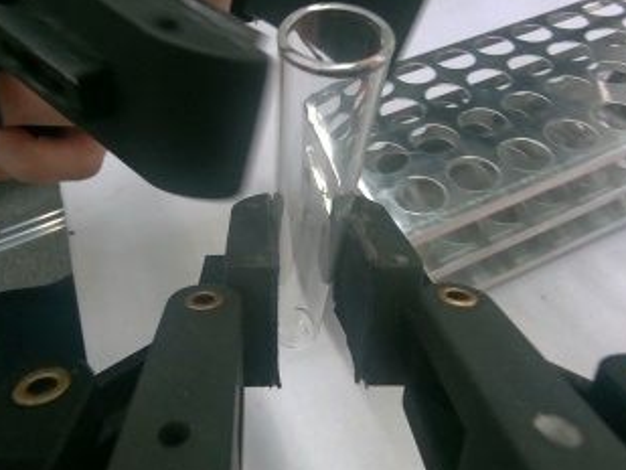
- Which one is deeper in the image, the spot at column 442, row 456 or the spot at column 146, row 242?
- The spot at column 146, row 242
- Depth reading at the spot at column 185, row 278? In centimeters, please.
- 23.6 centimeters
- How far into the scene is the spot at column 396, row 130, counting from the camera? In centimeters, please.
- 18.9 centimeters
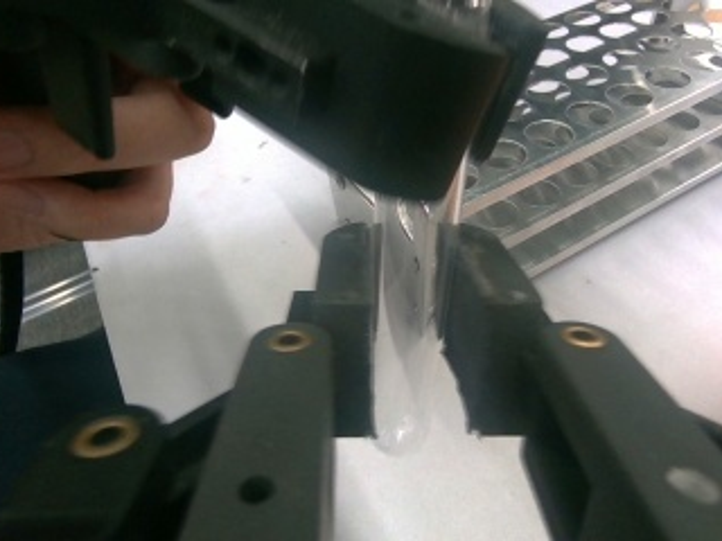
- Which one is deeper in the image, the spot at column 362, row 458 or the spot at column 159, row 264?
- The spot at column 159, row 264
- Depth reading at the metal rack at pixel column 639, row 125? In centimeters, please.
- 19.6 centimeters
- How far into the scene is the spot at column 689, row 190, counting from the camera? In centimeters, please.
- 26.5 centimeters
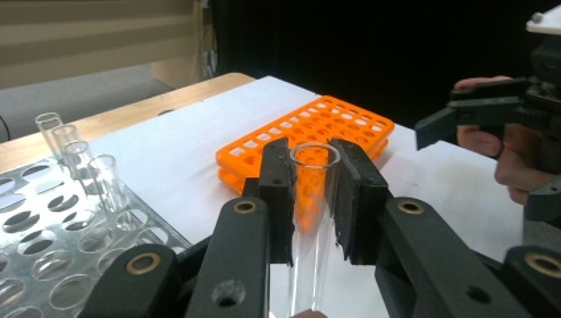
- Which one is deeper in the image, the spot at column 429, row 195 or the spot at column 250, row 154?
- The spot at column 429, row 195
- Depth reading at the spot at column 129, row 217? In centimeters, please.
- 19.7 centimeters
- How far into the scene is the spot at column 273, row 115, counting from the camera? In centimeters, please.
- 49.4 centimeters
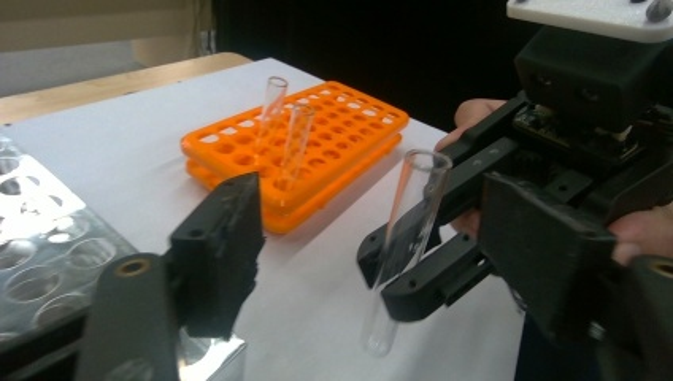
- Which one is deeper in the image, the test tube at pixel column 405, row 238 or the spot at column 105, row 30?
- The spot at column 105, row 30
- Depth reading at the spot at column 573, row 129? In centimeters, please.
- 14.2 centimeters
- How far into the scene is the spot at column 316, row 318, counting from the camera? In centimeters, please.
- 24.3 centimeters
